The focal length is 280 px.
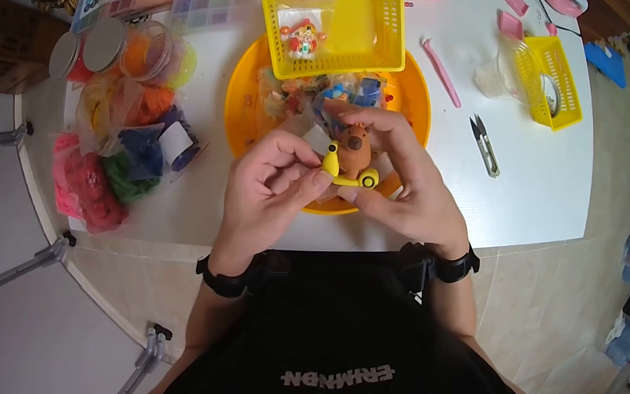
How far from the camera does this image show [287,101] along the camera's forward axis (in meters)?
0.32

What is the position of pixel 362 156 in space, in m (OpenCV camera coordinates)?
(0.039, -0.033, 0.222)

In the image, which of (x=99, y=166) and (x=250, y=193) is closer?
(x=250, y=193)

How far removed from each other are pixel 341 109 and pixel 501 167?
31.0 cm

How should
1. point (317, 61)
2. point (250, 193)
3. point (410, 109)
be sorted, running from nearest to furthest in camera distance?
point (250, 193)
point (317, 61)
point (410, 109)

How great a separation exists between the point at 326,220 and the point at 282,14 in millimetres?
285

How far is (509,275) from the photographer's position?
113.0 centimetres

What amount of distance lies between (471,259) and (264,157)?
24.2cm

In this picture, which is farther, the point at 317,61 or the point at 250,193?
the point at 317,61

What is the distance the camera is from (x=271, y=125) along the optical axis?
34.7cm

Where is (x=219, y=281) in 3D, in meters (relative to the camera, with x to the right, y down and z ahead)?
(-0.105, 0.094, 0.283)

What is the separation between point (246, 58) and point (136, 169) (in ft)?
0.69

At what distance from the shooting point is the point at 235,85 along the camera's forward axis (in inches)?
12.62

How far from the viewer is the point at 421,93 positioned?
31.7 centimetres

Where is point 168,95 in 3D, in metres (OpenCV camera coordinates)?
(-0.213, -0.148, 0.339)

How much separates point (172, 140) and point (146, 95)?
76mm

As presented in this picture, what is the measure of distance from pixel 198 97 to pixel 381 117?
28.2 cm

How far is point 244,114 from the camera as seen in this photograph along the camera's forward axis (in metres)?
0.36

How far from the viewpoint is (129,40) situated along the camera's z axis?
26.5 centimetres

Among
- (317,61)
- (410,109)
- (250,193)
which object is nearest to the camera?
(250,193)

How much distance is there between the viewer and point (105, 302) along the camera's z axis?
1083 millimetres

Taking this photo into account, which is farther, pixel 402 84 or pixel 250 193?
pixel 402 84

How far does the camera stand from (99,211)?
0.33 metres
